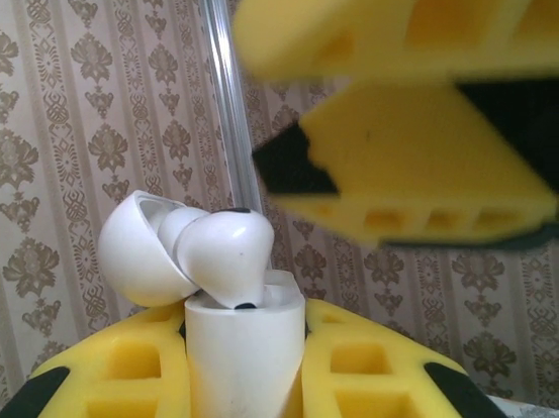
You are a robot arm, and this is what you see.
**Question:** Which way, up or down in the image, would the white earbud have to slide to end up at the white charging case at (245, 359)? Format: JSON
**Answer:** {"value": "down"}

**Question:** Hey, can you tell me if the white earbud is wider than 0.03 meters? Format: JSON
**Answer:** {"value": false}

